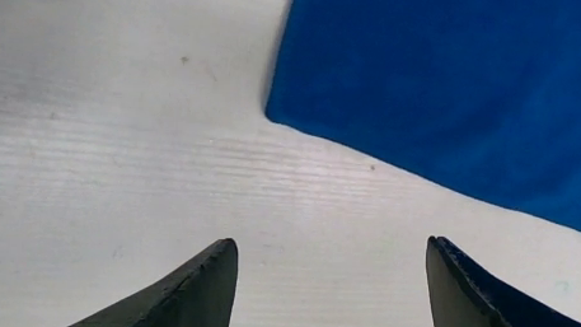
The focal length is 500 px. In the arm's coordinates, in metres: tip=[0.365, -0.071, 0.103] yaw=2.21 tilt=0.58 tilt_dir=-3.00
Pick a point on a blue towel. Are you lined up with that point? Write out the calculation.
Blue towel: at (523, 27)
Where the gripper would land: (281, 151)
Error right in the picture ≈ 0.123 m
Error up in the picture ≈ 0.055 m
Picture right, in the arm's axes = (cos(yaw), sin(yaw)) = (cos(2.21), sin(2.21)) = (-0.597, 0.803)
Picture up, in the arm's axes = (-sin(yaw), cos(yaw)) = (-0.803, -0.597)
Move = error right × picture right + error up × picture up = 0.123 × (-0.597, 0.803) + 0.055 × (-0.803, -0.597) = (-0.118, 0.066) m
Goal = tip + move = (0.365, -0.071) + (-0.118, 0.066) = (0.247, -0.005) m
Distance to move = √((-0.118)² + 0.066²) = 0.135 m
Lined up (within 0.02 m)? 0.135 ≥ 0.02, so no
